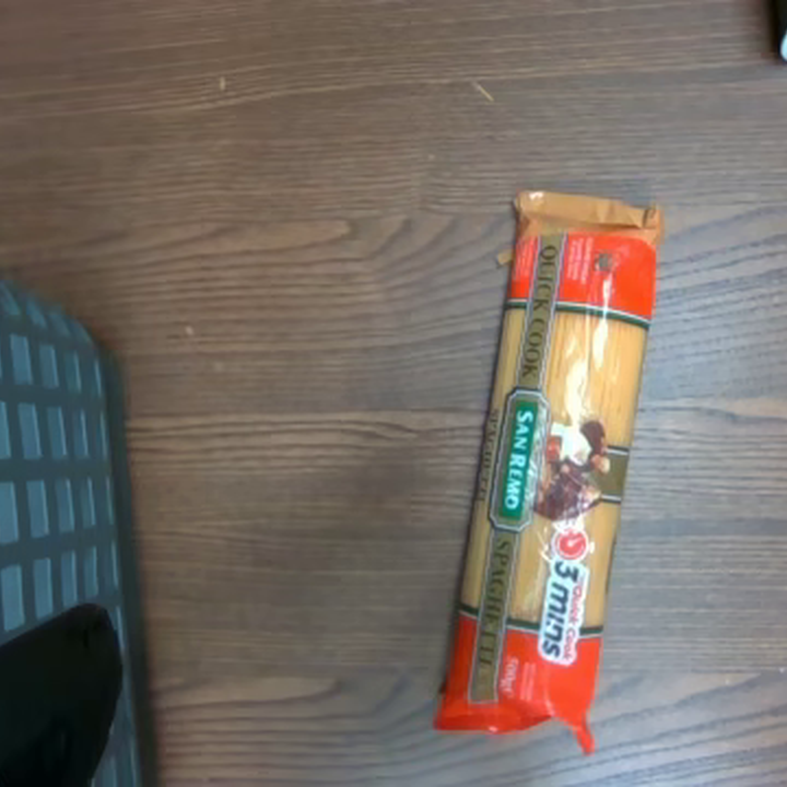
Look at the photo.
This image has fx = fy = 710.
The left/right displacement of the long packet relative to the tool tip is 4.4 cm right.
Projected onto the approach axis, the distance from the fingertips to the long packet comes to 28.4 cm.
